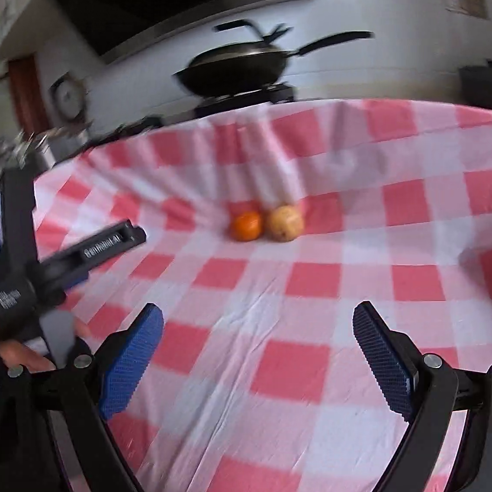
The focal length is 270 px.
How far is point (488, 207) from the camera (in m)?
0.232
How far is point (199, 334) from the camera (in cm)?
24.5
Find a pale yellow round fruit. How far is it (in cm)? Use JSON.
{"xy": [285, 220], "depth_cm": 33.5}
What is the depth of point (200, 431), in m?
0.158
